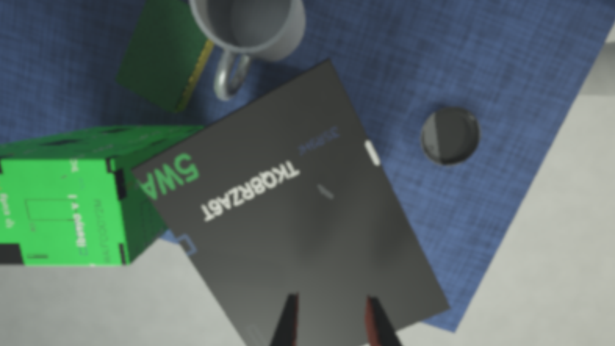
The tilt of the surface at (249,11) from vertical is 90°.
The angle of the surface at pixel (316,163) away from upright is 90°.
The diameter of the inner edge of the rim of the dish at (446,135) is 0.052 m.
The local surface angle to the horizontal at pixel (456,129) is 0°.
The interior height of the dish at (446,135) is 0.006 m.
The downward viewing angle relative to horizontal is 78°.
